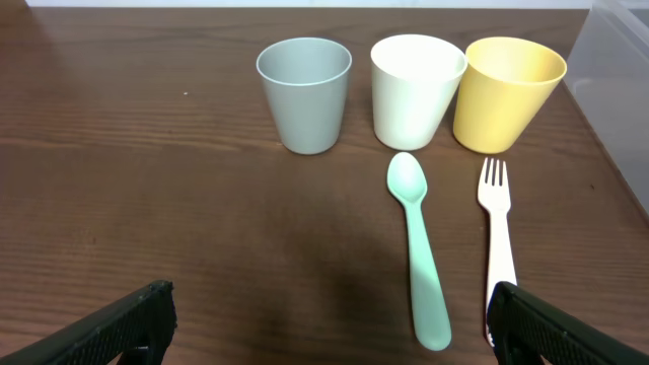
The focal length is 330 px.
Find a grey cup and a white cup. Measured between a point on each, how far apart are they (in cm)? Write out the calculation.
Grey cup: at (302, 64), depth ≈ 30.1 cm
White cup: at (418, 61), depth ≈ 30.4 cm
Offset across the image ≈ 10.7 cm
Depth offset = 30.4 - 30.1 = 0.3 cm
Distance = sqrt(offset across the image^2 + depth offset^2) = sqrt(10.7^2 + 0.3^2) = 10.7 cm
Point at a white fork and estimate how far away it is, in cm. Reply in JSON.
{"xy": [494, 201], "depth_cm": 26.9}
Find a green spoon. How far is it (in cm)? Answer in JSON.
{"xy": [407, 178], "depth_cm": 28.1}
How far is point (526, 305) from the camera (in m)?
0.077
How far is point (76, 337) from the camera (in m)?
0.062
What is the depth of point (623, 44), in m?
0.283
